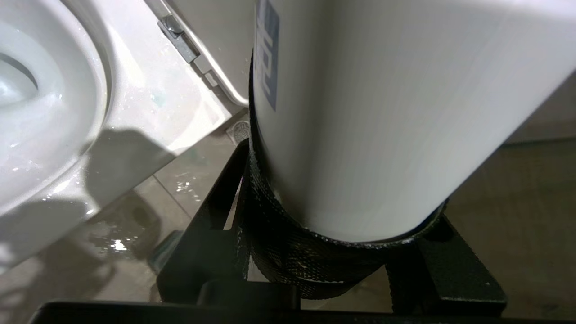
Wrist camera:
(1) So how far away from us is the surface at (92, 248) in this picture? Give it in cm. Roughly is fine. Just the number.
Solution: 63
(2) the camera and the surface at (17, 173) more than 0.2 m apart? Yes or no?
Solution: Yes
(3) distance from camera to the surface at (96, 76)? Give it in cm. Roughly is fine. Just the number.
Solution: 37
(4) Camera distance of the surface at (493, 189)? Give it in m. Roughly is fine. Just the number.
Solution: 0.58
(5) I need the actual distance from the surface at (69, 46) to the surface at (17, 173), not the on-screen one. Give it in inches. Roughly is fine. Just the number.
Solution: 7
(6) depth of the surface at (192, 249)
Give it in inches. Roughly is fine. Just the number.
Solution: 3
